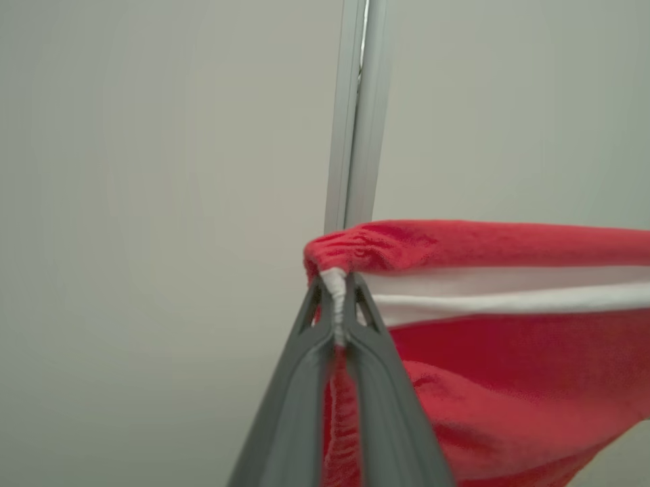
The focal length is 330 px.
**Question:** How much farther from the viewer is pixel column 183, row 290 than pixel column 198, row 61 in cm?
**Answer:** 6.4 cm

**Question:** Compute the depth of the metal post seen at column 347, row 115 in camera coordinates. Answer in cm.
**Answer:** 45.1 cm

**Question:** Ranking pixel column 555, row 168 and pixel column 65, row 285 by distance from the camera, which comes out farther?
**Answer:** pixel column 555, row 168

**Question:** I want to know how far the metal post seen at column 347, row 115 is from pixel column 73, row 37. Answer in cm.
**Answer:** 30.4 cm

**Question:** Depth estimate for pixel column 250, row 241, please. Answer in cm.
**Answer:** 45.3 cm

